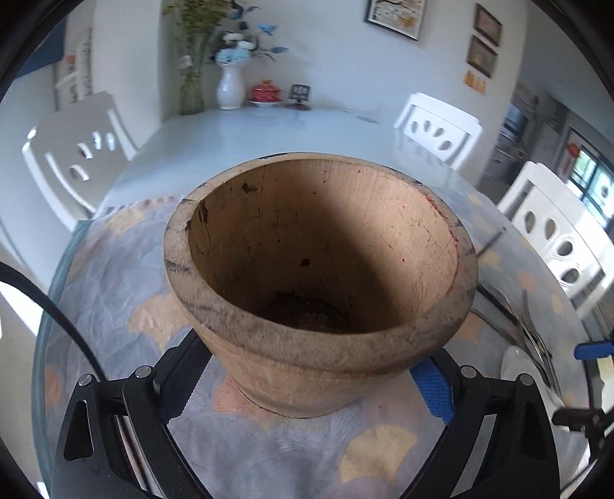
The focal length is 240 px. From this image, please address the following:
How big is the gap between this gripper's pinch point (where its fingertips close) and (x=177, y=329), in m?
0.099

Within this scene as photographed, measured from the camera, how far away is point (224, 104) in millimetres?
628

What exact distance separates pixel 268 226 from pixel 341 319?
0.081 meters

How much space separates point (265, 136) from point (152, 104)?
0.412 metres

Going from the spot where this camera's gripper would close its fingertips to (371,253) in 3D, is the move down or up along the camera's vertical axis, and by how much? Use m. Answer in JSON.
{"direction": "up", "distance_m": 0.036}

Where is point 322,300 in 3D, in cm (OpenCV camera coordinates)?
(1.2, 3.0, 15.5)

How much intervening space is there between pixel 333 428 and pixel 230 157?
1.307 ft

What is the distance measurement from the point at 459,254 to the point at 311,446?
0.440 ft

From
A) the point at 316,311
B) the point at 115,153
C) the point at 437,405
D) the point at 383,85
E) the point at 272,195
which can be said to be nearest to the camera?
the point at 437,405

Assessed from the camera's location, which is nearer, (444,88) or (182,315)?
(182,315)

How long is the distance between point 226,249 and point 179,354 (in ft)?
0.159

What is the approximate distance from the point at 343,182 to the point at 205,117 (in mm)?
681

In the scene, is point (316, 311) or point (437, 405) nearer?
point (437, 405)

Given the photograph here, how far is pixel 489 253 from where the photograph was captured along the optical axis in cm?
26.6

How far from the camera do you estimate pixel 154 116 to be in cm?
51.4

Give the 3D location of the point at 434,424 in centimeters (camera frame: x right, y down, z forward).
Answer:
(9.6, 12.3, 12.0)

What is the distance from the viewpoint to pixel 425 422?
12.2 centimetres

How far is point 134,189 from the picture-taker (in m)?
0.281

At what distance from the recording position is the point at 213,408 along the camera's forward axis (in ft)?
0.389

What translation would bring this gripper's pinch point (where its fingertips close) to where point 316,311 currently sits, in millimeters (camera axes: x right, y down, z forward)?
(8, 1, 21)

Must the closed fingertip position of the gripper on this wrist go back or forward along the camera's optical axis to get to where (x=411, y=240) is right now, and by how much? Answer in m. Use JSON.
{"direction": "back", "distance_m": 0.036}

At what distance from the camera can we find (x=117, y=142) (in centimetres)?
42.0

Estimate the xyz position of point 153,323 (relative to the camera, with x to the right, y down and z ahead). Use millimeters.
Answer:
(-117, 52, 150)

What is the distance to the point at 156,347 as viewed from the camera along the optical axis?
13.9cm

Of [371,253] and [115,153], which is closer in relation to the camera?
[371,253]

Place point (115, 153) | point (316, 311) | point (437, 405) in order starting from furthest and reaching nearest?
point (115, 153) → point (316, 311) → point (437, 405)

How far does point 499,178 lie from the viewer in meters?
3.041
